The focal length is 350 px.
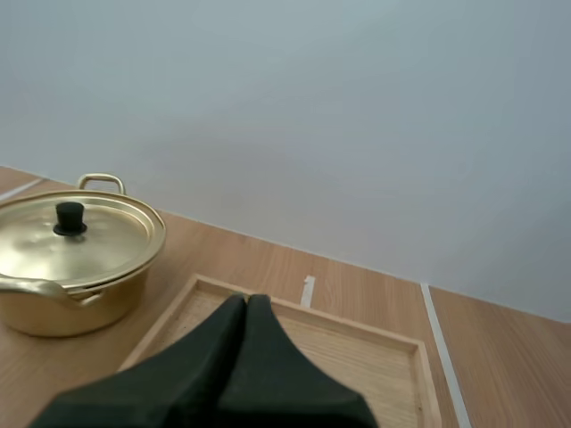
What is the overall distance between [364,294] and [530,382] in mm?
200

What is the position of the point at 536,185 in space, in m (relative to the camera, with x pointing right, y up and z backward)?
(0.306, 0.039, -0.424)

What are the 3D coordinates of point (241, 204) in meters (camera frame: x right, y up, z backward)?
(-0.069, 0.018, -0.511)

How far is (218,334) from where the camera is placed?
0.084m

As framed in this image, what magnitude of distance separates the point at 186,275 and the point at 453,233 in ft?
1.162

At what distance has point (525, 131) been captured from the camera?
40.0 cm

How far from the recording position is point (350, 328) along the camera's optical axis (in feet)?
1.209

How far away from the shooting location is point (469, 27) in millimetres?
367

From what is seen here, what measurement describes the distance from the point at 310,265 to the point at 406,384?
0.673 feet

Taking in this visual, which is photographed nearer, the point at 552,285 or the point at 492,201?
the point at 492,201

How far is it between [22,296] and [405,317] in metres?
0.394

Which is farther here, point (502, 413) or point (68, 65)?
point (68, 65)

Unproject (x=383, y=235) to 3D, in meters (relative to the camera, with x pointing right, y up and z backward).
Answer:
(0.134, -0.027, -0.490)

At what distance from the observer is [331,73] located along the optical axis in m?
0.412

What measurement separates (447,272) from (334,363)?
0.252 m

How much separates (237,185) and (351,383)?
29.9cm

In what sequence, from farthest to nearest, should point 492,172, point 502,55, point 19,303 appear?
point 492,172 > point 502,55 > point 19,303

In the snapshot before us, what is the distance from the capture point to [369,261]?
51.1cm

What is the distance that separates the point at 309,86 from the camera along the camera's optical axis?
1.387ft

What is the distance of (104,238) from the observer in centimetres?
32.7

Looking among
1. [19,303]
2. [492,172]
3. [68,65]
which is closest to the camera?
[19,303]

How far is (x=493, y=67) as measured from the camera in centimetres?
37.9

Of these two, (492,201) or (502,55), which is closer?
(502,55)
